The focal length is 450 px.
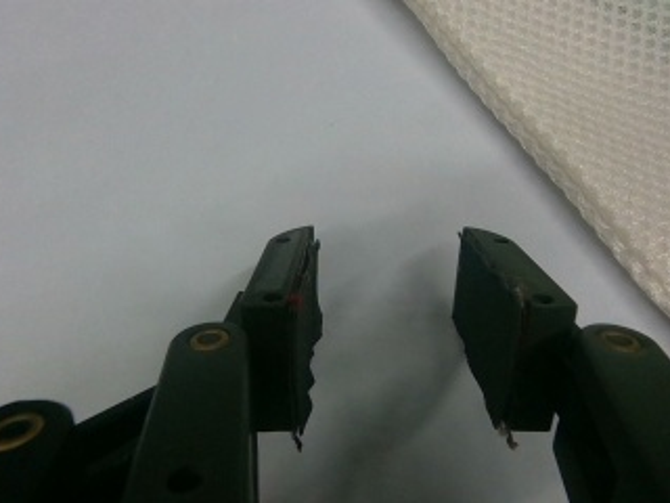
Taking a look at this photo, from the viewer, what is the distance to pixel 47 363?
4.63 inches

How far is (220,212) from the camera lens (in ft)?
0.435

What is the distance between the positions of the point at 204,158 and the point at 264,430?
0.300 ft

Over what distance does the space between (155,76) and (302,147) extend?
6.2cm

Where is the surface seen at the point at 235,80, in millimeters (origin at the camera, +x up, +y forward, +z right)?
(58, 154, -34)

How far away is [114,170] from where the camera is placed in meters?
0.142

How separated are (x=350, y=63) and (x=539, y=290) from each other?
11.0 cm

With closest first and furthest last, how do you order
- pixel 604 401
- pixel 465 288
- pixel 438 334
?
1. pixel 604 401
2. pixel 465 288
3. pixel 438 334

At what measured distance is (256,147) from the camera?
0.465ft

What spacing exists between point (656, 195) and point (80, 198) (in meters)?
0.166

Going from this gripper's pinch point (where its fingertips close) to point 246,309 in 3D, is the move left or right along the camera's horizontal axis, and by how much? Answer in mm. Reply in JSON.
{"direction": "left", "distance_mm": 27}

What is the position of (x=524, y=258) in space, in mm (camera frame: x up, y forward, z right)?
(-1, 83, 35)

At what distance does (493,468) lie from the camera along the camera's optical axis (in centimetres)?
9.9

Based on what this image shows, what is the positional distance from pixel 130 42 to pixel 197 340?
0.462ft

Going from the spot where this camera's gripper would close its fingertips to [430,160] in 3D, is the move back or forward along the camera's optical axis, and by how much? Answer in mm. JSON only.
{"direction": "forward", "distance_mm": 23}

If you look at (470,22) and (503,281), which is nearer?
(503,281)

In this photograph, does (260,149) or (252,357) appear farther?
(260,149)

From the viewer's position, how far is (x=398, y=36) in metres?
0.157

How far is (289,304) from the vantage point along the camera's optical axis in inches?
2.91

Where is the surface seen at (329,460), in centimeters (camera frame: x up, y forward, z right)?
(-4.7, 10.3, -0.1)

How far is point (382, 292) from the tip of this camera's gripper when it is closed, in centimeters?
0.8

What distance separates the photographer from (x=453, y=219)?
12.6cm

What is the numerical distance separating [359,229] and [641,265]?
0.074 meters

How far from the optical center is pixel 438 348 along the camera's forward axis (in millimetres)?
111

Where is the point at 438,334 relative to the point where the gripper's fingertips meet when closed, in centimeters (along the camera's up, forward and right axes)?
(-1.4, 0.1, 1.3)

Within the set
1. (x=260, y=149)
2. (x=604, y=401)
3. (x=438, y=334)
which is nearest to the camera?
(x=604, y=401)

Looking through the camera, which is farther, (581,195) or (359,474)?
(581,195)
